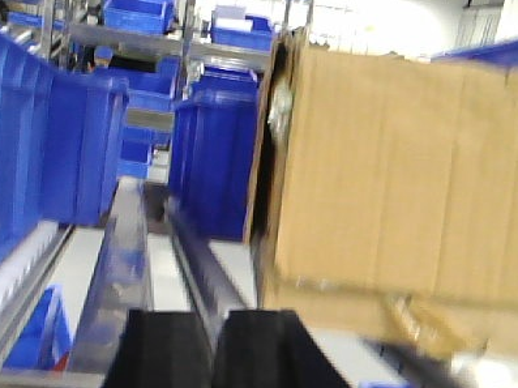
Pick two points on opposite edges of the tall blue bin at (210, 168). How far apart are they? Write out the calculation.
Physical size ≈ 16.8 cm
Edge pixels: (203, 235), (219, 91)
Apparent size = √((219 − 203)² + (235 − 91)²) = 145 px
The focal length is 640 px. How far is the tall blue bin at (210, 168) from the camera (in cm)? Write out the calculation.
Distance = focal length × physical size / apparent size = 640 × 16.8 / 145 = 74.2 cm
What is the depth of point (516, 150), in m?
0.41
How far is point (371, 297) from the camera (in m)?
0.42
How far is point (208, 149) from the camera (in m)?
0.74
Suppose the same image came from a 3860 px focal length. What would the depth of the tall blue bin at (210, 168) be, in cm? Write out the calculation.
Distance = focal length × physical size / apparent size = 3860 × 16.8 / 145 = 447.2 cm
